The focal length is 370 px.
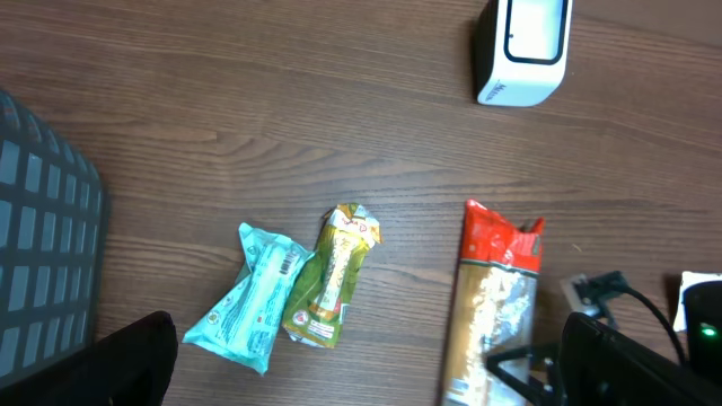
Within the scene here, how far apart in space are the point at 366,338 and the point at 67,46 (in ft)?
1.47

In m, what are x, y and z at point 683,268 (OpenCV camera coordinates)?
(0.413, 0.083, 0.467)

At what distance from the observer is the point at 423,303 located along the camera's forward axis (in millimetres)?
403

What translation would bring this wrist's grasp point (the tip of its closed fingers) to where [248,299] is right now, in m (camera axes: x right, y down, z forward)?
(-0.106, 0.055, 0.247)

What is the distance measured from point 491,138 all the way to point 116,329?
458 millimetres

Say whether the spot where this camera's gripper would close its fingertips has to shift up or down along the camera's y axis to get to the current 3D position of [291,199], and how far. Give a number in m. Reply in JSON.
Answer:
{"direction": "up", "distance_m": 0.040}

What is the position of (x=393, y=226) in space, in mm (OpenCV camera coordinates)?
(34, 24, 413)

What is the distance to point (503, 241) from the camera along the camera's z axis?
0.39m

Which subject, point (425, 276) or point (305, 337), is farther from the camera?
point (425, 276)

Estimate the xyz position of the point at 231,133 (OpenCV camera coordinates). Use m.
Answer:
(-0.144, -0.078, 0.402)

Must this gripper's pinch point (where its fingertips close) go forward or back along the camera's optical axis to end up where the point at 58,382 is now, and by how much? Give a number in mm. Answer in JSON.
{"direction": "back", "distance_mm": 34}

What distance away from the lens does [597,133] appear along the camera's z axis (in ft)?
1.58

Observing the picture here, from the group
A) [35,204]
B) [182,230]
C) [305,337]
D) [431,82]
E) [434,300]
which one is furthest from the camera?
[431,82]

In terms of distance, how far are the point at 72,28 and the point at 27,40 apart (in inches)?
1.72

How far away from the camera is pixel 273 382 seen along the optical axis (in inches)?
14.33

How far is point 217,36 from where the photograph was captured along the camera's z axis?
1.378 ft

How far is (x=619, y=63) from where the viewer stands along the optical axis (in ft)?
1.67

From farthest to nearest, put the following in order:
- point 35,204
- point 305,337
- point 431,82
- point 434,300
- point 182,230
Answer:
point 431,82, point 434,300, point 182,230, point 305,337, point 35,204

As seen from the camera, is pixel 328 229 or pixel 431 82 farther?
pixel 431 82

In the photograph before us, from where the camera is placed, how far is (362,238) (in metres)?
0.36

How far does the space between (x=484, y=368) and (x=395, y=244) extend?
0.501 ft

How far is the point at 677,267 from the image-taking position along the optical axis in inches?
18.34

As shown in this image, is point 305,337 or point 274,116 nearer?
point 305,337

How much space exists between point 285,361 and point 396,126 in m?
0.28

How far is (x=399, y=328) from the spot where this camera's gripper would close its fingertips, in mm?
317

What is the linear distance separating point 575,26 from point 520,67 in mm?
188

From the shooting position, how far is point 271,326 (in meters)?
0.34
